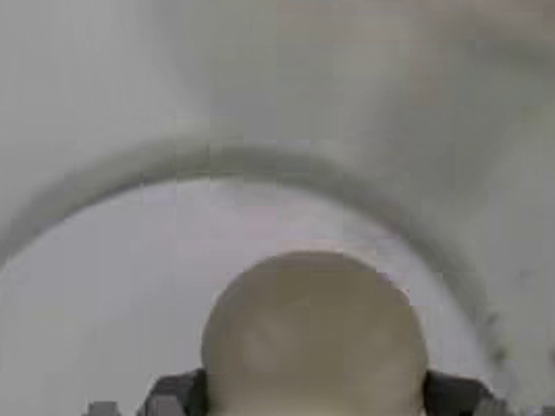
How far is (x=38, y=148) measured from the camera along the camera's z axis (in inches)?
14.09

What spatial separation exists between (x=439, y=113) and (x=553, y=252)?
0.361 ft

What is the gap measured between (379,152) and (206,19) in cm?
12.1

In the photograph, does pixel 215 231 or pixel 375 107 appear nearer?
pixel 215 231

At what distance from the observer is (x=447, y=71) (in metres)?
0.397

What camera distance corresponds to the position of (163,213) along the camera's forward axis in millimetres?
348

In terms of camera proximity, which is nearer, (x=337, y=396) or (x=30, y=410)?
(x=337, y=396)

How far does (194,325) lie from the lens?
0.365 meters

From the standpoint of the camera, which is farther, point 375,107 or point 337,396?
point 375,107

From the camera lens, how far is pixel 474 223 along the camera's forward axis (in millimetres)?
400

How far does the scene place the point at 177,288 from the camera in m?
0.362

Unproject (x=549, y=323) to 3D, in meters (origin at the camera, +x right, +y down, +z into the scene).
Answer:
(0.165, 0.070, 0.408)

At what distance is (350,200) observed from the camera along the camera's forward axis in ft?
1.268

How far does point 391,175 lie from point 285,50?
3.64 inches

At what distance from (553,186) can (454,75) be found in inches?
3.57

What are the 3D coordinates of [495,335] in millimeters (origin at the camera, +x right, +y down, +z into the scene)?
(130, 76, 401)

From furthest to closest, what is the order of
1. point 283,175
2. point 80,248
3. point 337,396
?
point 283,175 → point 80,248 → point 337,396

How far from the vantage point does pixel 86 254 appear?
34.5 cm

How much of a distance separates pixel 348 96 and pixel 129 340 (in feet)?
0.589

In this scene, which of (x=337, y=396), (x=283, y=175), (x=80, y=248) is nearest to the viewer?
(x=337, y=396)

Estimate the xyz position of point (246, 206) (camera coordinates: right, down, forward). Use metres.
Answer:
(-0.016, 0.000, 0.354)

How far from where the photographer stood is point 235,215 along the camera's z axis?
35.5 centimetres

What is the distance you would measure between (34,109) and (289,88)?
137 mm
